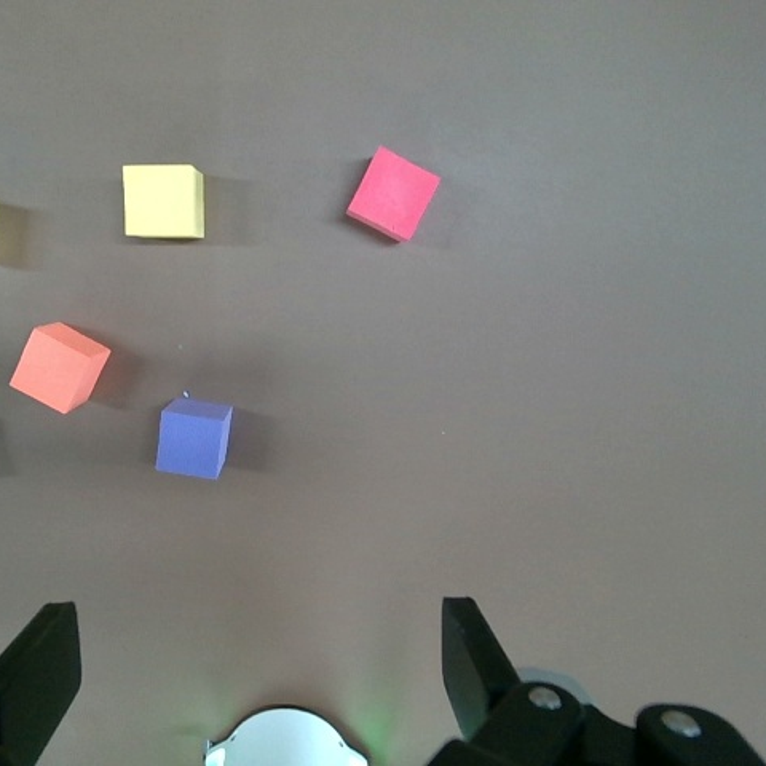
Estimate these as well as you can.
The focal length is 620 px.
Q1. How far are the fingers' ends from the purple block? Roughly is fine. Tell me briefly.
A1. Distance from the fingertips to the purple block: 43 cm.

